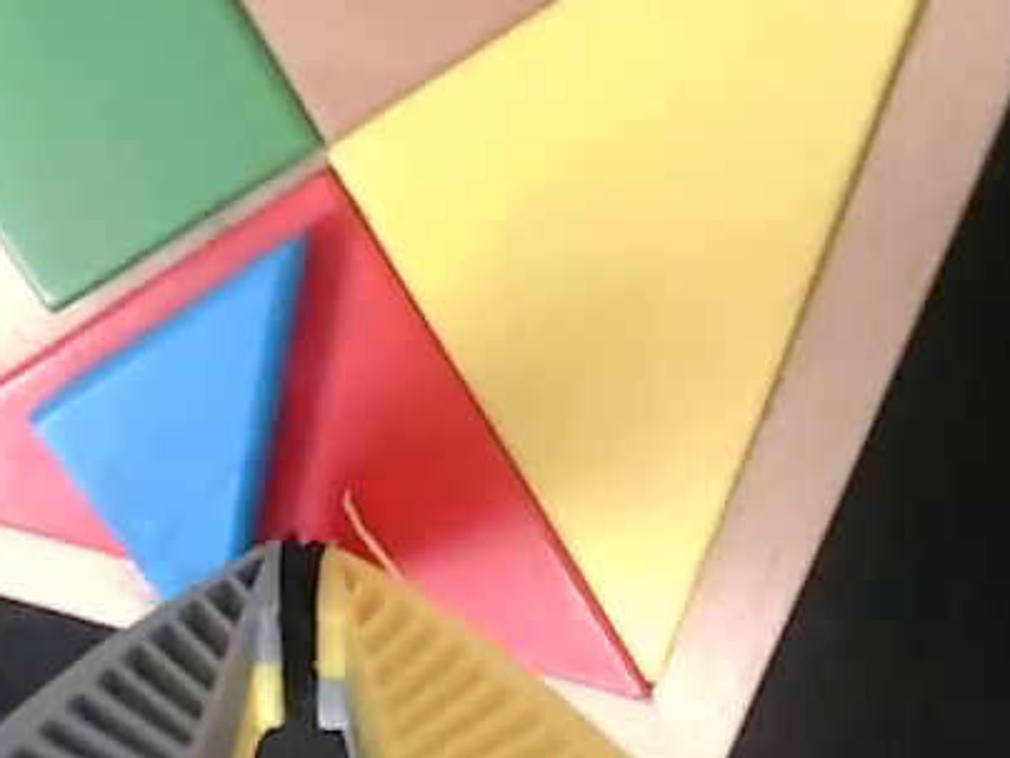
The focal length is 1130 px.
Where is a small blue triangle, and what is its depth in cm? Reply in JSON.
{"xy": [161, 434], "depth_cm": 12.3}
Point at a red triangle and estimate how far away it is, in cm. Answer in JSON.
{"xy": [381, 421], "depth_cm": 12.5}
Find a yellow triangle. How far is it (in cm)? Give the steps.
Location: (603, 201)
Edges: (416, 93), (821, 250)
Span in the image = sqrt((821 - 416)^2 + (250 - 93)^2) = 434 px
Actual span ≈ 4.3 cm
Depth = focal length * actual span / span in the image = 1130 * 4.3 / 434 = 11.2 cm
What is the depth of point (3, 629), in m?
0.147
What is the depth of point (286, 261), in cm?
11.6
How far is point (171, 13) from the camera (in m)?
0.115
